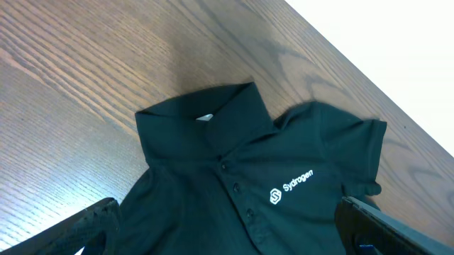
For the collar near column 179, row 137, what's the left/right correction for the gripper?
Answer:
Left by 7.1 cm
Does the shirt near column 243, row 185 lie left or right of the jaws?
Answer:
Right
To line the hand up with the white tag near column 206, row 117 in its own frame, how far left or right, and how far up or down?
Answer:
Left by 3.4 cm, down by 6.8 cm
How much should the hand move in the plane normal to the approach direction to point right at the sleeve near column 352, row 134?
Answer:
Right by 23.2 cm, down by 12.9 cm
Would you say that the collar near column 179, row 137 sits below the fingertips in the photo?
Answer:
No
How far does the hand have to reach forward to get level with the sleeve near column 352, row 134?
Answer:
~31.2 cm
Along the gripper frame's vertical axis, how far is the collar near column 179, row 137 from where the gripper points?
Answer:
Down by 8.4 cm
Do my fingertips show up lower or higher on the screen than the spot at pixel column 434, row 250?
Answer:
Higher
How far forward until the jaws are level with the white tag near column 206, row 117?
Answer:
~24.9 cm
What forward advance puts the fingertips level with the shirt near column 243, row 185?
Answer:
~20.6 cm
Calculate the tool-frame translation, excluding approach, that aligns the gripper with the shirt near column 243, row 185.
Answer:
Right by 2.3 cm, down by 16.1 cm
